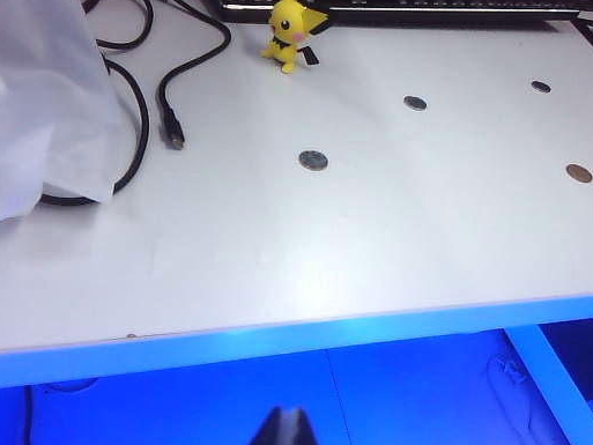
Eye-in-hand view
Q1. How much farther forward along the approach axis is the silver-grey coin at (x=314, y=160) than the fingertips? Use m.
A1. about 0.242 m

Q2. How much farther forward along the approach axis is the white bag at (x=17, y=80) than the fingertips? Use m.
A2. about 0.210 m

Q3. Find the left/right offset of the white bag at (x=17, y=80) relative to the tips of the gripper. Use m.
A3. 0.162 m left

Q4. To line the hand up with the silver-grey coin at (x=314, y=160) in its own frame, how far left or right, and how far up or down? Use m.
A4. 0.009 m left and 0.056 m down

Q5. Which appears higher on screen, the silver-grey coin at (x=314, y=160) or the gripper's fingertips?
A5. the silver-grey coin at (x=314, y=160)

